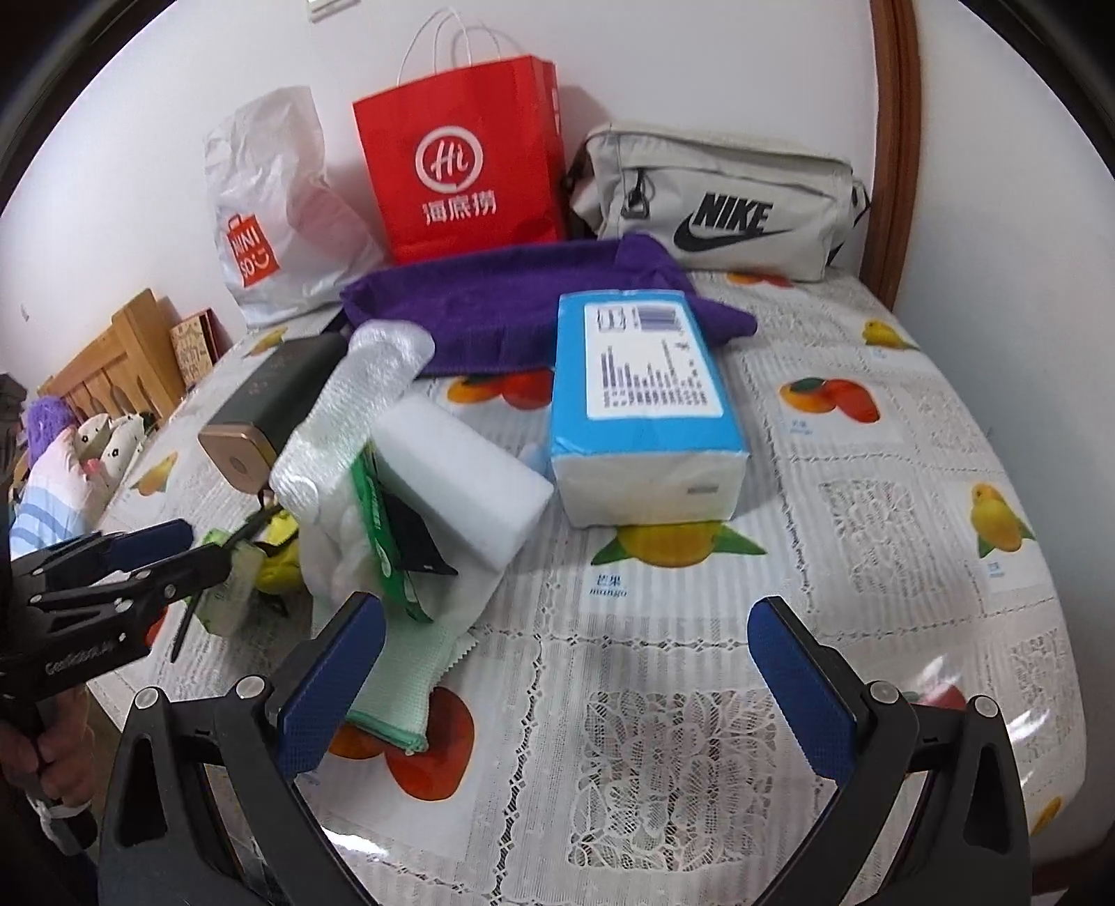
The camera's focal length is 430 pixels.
Would the green packet seen at (x=401, y=592) have a bigger row number than the blue tissue pack seen at (x=648, y=444) in an image array where row 0 is the top?
Answer:
Yes
Trimming the image from the bottom edge upward, which of the blue tissue pack seen at (x=648, y=444) or the green packet seen at (x=401, y=592) stays visible longer?
Answer:
The blue tissue pack
